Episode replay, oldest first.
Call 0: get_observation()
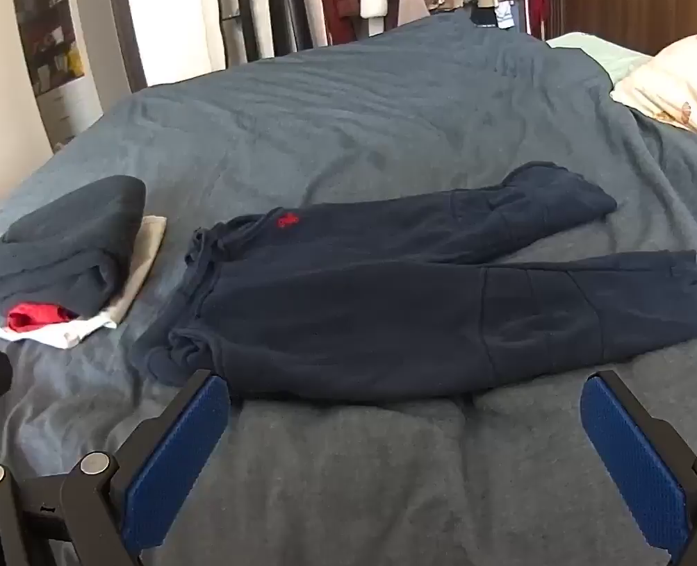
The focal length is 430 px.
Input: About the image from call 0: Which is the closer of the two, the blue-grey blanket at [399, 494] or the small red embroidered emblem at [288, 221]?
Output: the blue-grey blanket
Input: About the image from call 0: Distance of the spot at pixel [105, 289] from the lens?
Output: 0.392 metres
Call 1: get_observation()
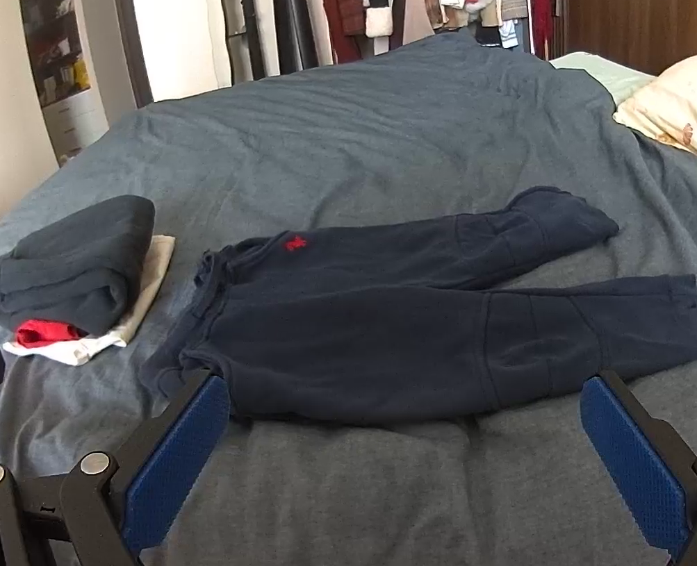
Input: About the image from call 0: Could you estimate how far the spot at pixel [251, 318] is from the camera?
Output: 0.370 metres
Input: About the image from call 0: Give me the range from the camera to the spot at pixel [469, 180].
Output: 0.522 metres
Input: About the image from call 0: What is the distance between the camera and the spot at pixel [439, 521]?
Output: 0.211 metres
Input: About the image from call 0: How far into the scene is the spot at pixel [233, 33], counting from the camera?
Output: 1.790 metres
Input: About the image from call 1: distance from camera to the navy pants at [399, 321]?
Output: 0.356 metres
